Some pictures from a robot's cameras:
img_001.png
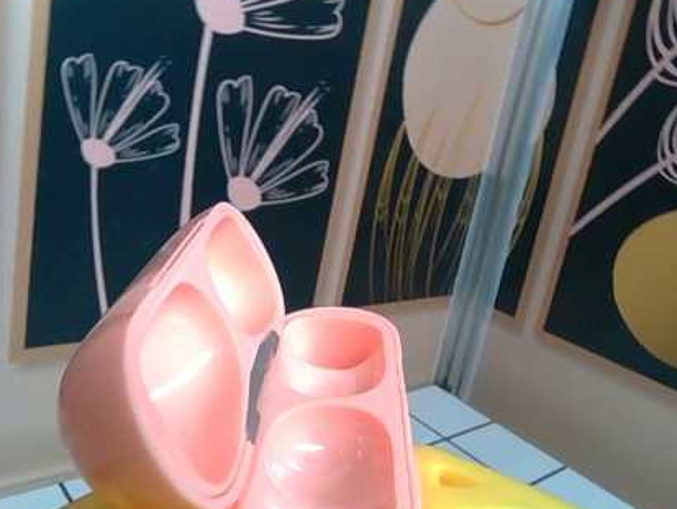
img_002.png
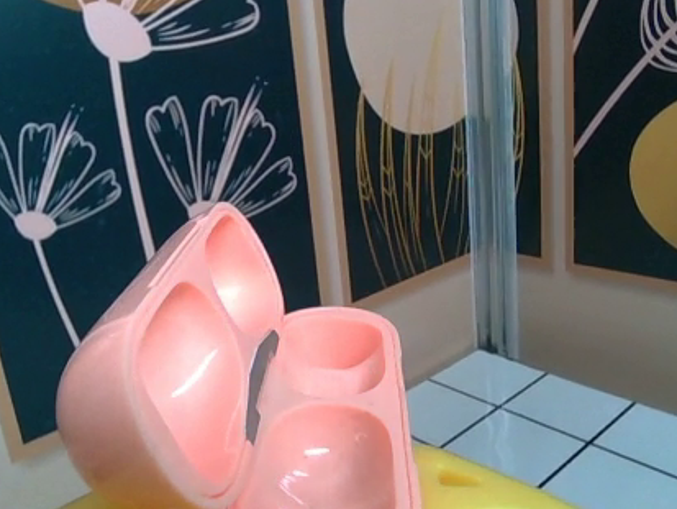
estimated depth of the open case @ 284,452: 74 mm
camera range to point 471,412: 687 mm
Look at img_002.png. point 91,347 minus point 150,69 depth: -450 mm
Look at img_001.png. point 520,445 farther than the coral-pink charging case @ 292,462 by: 689 mm
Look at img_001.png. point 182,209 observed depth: 573 mm
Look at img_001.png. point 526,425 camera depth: 861 mm
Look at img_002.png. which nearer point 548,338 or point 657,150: point 657,150
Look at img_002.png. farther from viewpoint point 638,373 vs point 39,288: point 638,373
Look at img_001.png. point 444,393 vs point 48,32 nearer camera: point 48,32
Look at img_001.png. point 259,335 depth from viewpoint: 92 mm
